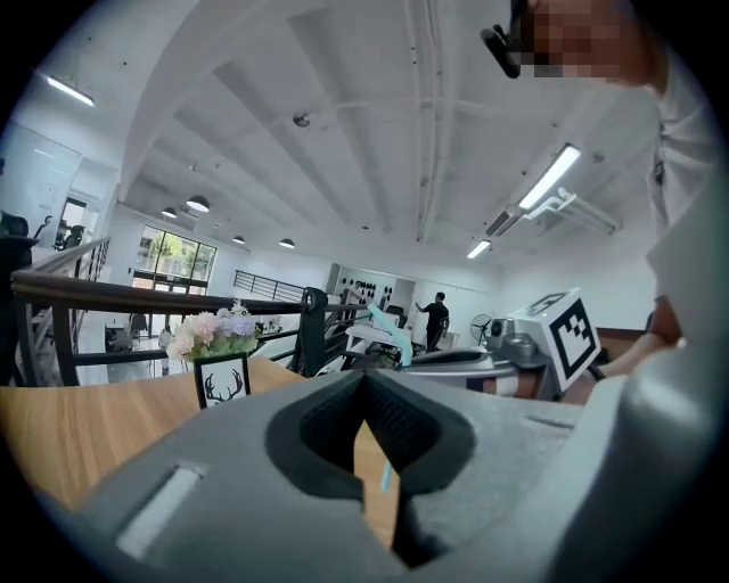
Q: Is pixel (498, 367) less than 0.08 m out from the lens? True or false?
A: False.
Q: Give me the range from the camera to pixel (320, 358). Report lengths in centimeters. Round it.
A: 115
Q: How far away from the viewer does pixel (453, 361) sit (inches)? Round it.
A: 7
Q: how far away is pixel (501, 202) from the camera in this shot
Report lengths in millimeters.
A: 2455
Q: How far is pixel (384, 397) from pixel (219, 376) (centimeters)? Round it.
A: 47
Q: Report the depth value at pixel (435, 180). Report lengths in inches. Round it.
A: 98
